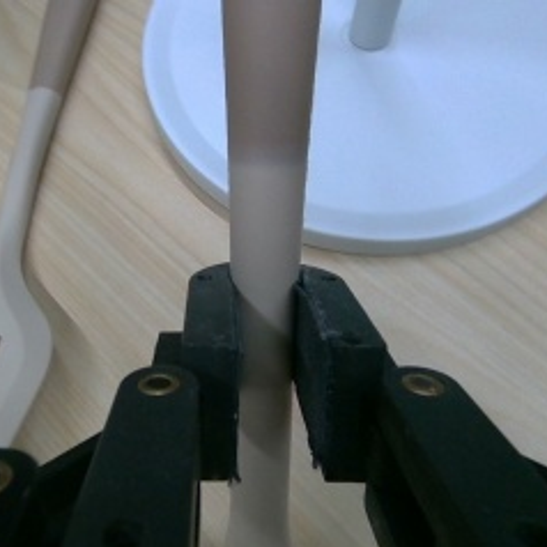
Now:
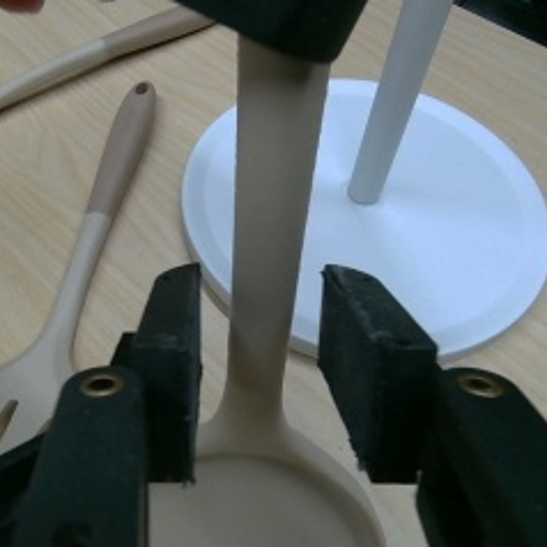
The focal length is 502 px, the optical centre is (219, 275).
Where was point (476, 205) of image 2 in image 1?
[517, 39]
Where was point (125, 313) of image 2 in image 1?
[87, 209]
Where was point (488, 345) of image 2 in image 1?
[523, 217]
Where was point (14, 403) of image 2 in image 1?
out of view
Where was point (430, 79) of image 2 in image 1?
out of view
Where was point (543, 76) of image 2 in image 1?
out of view
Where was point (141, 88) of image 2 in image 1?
out of view
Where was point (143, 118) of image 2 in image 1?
out of view
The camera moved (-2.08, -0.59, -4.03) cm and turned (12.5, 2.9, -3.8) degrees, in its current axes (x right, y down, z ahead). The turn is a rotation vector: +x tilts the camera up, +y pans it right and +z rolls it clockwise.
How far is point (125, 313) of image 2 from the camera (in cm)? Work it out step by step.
In image 1: (87, 209)
Lens distortion: small
Corrected for the turn = (87, 209) rotated by (-12.5, -2.9, 3.8) degrees = (61, 309)
Disparity in x = 61 - 125 = -64 px
Pixels from centre = 61 - 219 = -158 px
Depth = (focal length * move right - pixels from centre * move ahead) / disparity = (502 * (-2.08) - (-158) * (-4.03)) / (-64) = (-1044.16 - 636.74) / (-64) = -1680.9 / (-64) = 26.3 cm
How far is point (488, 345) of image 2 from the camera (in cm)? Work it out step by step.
In image 1: (523, 217)
Lens distortion: small
Corrected for the turn = (523, 217) rotated by (-12.5, -2.9, 3.8) degrees = (490, 346)
Disparity in x = 490 - 488 = 2 px, too small to triangulate
Depth by eye ~ 24.6 cm
